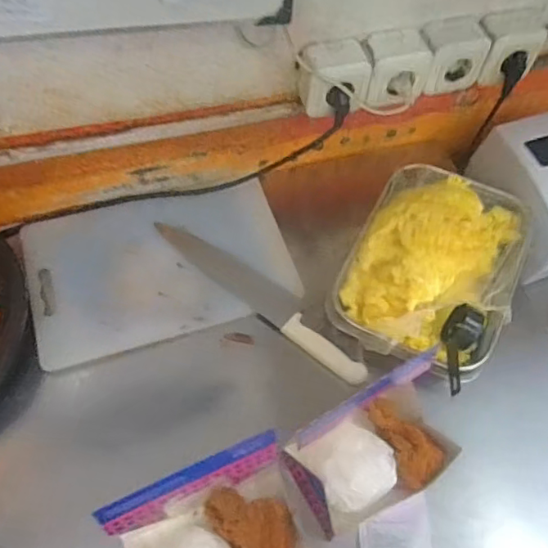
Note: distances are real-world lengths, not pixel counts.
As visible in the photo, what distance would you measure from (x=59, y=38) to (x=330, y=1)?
305 mm

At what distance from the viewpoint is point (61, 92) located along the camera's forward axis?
0.67m

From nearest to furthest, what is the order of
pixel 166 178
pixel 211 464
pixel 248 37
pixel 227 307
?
1. pixel 211 464
2. pixel 248 37
3. pixel 227 307
4. pixel 166 178

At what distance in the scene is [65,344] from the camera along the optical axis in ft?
2.36

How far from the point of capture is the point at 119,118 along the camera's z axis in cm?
72.0

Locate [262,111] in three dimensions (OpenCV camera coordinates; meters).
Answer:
(-0.015, -0.227, 0.769)

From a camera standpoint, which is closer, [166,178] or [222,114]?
[222,114]

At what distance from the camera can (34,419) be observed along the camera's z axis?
26.78 inches

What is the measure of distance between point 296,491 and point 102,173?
1.652 ft

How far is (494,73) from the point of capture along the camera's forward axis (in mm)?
750

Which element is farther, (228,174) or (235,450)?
(228,174)

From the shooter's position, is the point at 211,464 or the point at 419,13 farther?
the point at 419,13

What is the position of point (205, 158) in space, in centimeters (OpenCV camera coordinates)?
(-10.2, -17.2, 82.1)

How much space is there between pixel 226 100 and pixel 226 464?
1.537ft

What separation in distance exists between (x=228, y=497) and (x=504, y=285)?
0.43 metres

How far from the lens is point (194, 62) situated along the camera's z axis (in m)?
0.68

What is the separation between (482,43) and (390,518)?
0.60m

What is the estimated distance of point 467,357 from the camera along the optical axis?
0.70 m

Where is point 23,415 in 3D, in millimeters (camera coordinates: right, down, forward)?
(-307, 173, 674)

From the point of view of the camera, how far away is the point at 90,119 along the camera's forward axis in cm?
71.0

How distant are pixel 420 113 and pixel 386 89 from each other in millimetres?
191

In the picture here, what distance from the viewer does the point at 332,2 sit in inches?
25.05

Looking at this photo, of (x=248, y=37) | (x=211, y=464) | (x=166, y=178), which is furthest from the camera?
(x=166, y=178)
